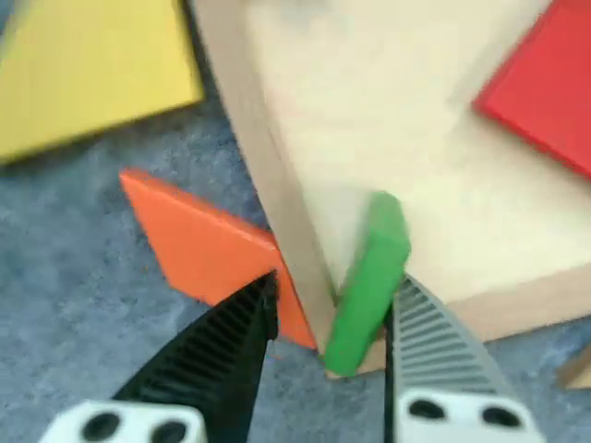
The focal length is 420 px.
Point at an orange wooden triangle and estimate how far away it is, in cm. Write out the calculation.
Position in the image: (210, 253)
Endpoints: (199, 298), (238, 218)
Apparent size = sqrt((238 - 199)**2 + (298 - 218)**2) = 89 px
Real size ~ 2.7 cm
Distance = focal length * real size / apparent size = 420 * 2.7 / 89 = 12.7 cm
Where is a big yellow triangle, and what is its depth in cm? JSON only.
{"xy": [89, 65], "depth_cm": 11.1}
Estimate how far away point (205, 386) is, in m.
0.085
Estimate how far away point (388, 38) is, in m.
0.111
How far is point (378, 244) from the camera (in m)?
0.098
